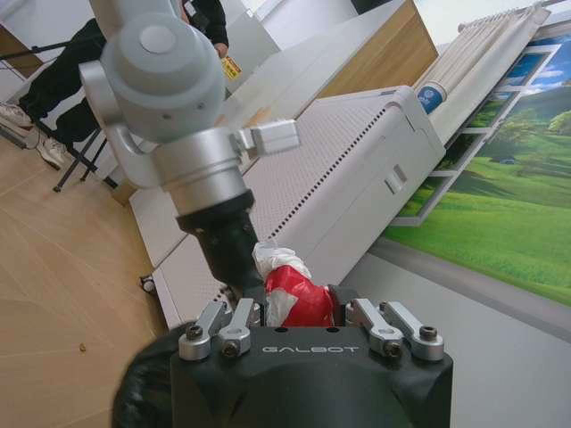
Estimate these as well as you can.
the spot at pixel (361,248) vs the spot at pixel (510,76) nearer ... the spot at pixel (361,248)
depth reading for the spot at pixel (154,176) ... 27.8 centimeters
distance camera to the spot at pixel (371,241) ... 110.8 centimeters
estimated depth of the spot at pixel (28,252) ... 86.9 centimeters
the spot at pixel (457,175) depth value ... 137.1 centimeters
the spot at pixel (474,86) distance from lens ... 149.6 centimeters
